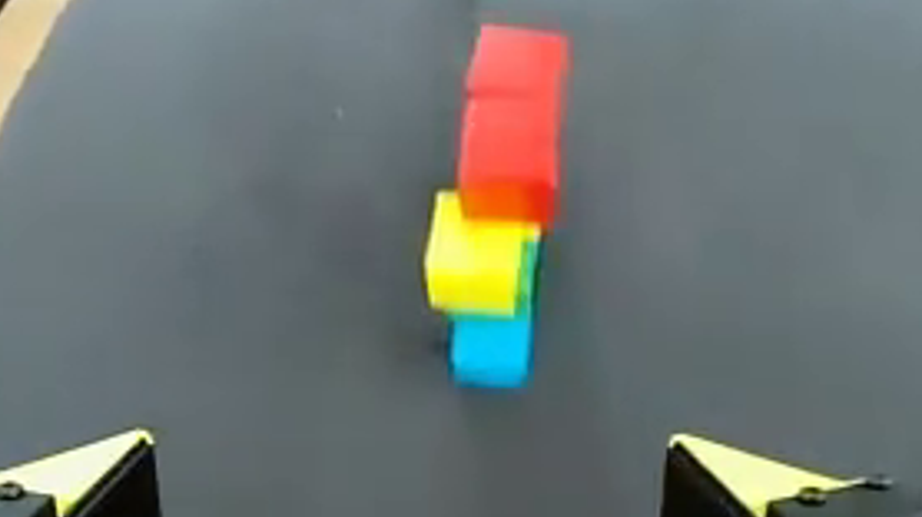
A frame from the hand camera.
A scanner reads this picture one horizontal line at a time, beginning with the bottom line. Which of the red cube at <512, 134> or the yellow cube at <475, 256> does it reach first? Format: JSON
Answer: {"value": "the yellow cube"}
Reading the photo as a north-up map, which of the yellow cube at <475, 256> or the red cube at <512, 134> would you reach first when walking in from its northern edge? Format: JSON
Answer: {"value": "the red cube"}
